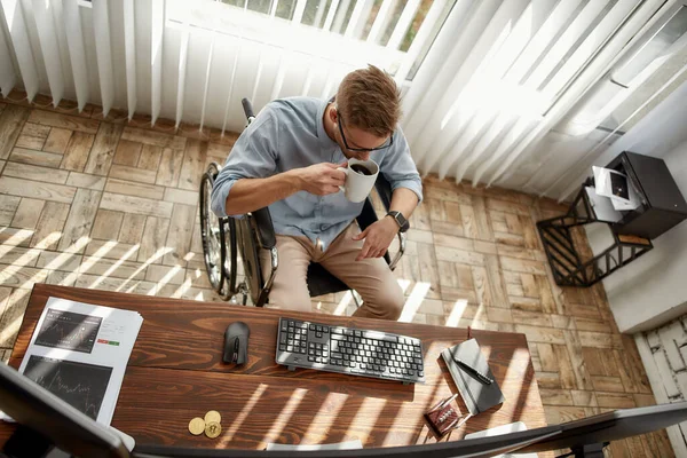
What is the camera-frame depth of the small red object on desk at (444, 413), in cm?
142.6
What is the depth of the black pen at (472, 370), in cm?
154.6
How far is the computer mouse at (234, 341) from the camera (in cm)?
136.6
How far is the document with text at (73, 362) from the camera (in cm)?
124.1
